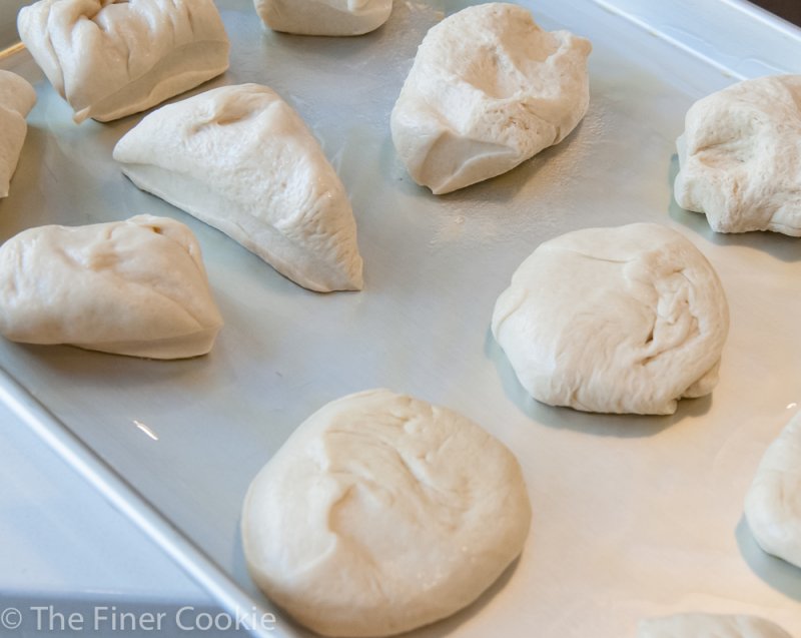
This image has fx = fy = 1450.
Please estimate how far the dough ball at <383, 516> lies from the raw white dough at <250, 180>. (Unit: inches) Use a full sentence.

The estimated distance from the raw white dough at <250, 180> to the dough ball at <383, 516> is 5.9 inches.

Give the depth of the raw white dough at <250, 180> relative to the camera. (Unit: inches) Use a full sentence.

The raw white dough at <250, 180> lies at roughly 20.9 inches from the camera.

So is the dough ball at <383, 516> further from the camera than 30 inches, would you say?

no

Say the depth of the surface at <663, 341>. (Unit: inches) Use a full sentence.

The camera is separated from the surface at <663, 341> by 19.7 inches.

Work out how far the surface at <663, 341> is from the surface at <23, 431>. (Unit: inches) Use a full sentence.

A string stretched from the surface at <663, 341> to the surface at <23, 431> would measure 8.7 inches.

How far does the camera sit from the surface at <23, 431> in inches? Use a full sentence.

The surface at <23, 431> lies at roughly 19.4 inches from the camera.

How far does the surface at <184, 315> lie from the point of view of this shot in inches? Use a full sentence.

The surface at <184, 315> sits 19.6 inches from the camera.

